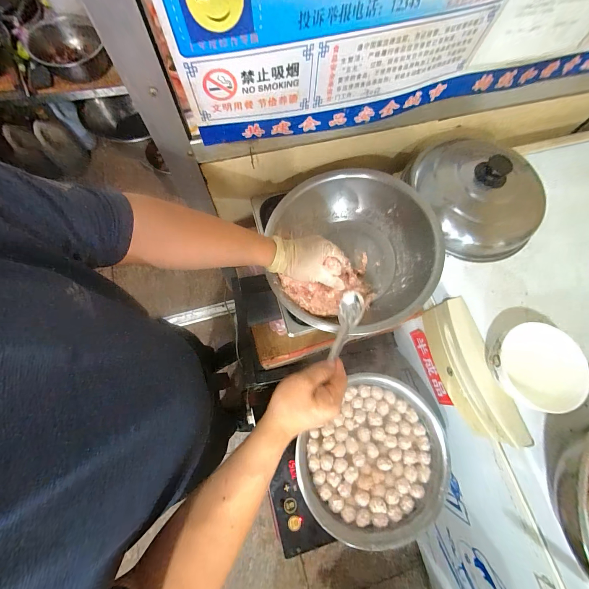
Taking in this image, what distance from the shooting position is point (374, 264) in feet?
1.935

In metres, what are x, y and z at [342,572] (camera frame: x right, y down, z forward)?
(0.199, 1.146, 1.130)

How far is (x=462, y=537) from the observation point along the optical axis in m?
0.741

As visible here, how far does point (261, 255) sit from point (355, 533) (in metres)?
0.584

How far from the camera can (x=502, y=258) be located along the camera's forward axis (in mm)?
545

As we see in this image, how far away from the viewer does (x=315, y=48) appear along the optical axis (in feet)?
1.121

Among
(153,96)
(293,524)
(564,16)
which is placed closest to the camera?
(153,96)

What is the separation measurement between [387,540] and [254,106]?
81.0 cm

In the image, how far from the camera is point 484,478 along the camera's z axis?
0.678 metres

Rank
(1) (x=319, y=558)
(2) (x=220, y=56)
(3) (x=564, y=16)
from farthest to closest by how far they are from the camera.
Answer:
(1) (x=319, y=558), (3) (x=564, y=16), (2) (x=220, y=56)

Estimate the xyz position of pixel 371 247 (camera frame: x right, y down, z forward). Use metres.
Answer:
(0.167, -0.102, 0.598)

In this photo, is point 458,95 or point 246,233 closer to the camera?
point 246,233

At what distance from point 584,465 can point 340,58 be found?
2.214ft

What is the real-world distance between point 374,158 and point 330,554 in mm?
1496

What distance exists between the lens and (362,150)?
1.941 feet

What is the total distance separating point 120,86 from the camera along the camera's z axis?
1346 mm

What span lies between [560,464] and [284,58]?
28.09 inches

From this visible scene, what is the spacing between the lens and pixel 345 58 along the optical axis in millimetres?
365

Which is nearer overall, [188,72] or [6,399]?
[6,399]

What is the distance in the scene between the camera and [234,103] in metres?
0.382

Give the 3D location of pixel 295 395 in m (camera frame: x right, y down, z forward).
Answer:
(0.001, 0.122, 0.330)

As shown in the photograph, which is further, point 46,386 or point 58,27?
point 58,27

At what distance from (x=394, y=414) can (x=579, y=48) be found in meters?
0.775
